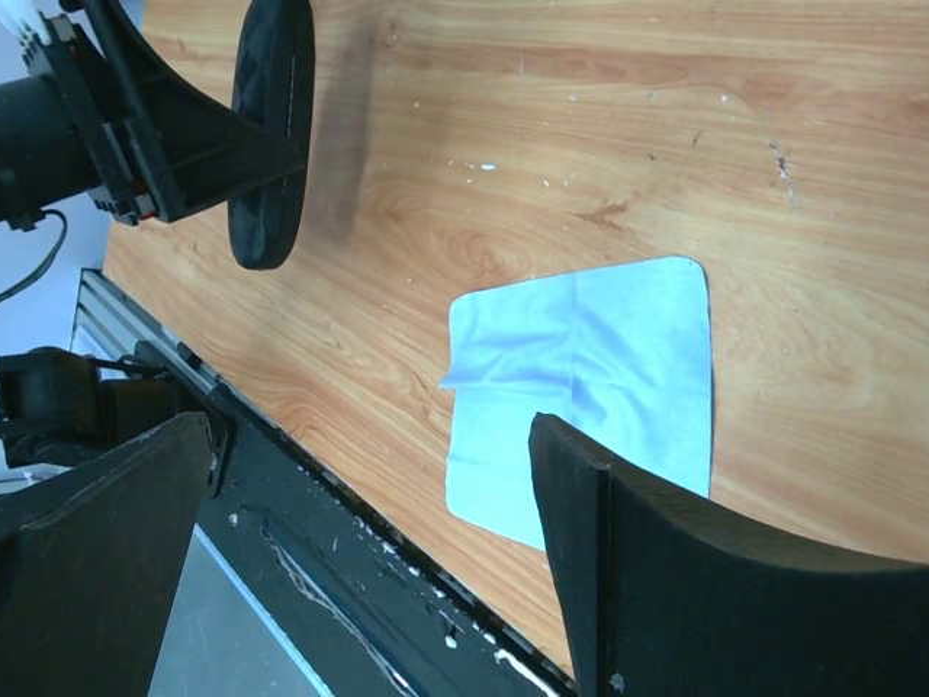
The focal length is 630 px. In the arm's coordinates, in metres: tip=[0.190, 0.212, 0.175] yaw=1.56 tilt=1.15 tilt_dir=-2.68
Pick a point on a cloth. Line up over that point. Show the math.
Cloth: at (595, 365)
Going straight down, the gripper lands at: (651, 415)
Gap right in the image: about -0.024 m
Gap up in the image: about 0.022 m
Image right, in the arm's axes = (cos(yaw), sin(yaw)) = (cos(1.56), sin(1.56)) = (0.011, 1.000)
Image up, in the arm's axes = (-sin(yaw), cos(yaw)) = (-1.000, 0.011)
Move = gap right * image right + gap up * image up = -0.024 * (0.011, 1.000) + 0.022 * (-1.000, 0.011) = (-0.022, -0.024) m
Target = tip + move = (0.190, 0.212) + (-0.022, -0.024) = (0.168, 0.188) m
Length of the move = sqrt((-0.022)^2 + (-0.024)^2) = 0.033 m
Already lined up (within 0.02 m)? 0.033 >= 0.02, so no
